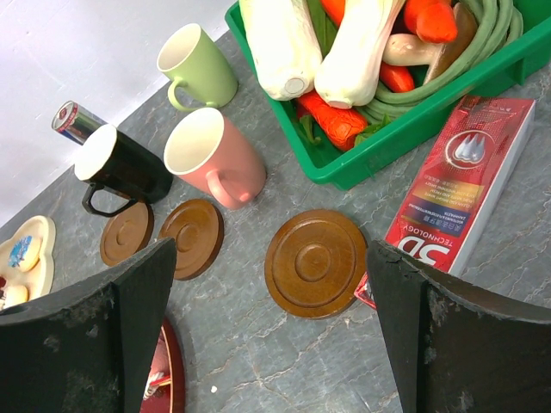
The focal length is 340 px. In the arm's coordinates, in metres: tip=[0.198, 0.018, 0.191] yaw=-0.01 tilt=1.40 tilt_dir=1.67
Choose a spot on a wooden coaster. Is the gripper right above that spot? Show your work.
Wooden coaster: at (314, 262)
Going straight down, the gripper lands at: (381, 311)
Offset right in the image ~ -0.057 m
Offset up in the image ~ 0.051 m
Image right, in the arm's axes = (cos(yaw), sin(yaw)) = (cos(-0.01), sin(-0.01)) = (1.000, -0.010)
Image up, in the arm's axes = (-sin(yaw), cos(yaw)) = (0.010, 1.000)
Move = offset right * image right + offset up * image up = -0.057 * (1.000, -0.010) + 0.051 * (0.010, 1.000) = (-0.056, 0.052) m
Goal = tip + move = (0.198, 0.018) + (-0.056, 0.052) = (0.142, 0.070) m
Length of the move = sqrt((-0.056)**2 + 0.052**2) = 0.076 m
Lined up (within 0.02 m)? 0.076 >= 0.02, so no
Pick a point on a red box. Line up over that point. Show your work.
Red box: at (461, 186)
Going straight down, the gripper lands at: (381, 311)
Offset right in the image ~ 0.083 m
Offset up in the image ~ 0.079 m
Image right, in the arm's axes = (cos(yaw), sin(yaw)) = (cos(-0.01), sin(-0.01)) = (1.000, -0.010)
Image up, in the arm's axes = (-sin(yaw), cos(yaw)) = (0.010, 1.000)
Move = offset right * image right + offset up * image up = 0.083 * (1.000, -0.010) + 0.079 * (0.010, 1.000) = (0.084, 0.078) m
Goal = tip + move = (0.198, 0.018) + (0.084, 0.078) = (0.282, 0.096) m
Length of the move = sqrt(0.084**2 + 0.078**2) = 0.115 m
Lined up to begin with (within 0.02 m)? 0.115 >= 0.02, so no
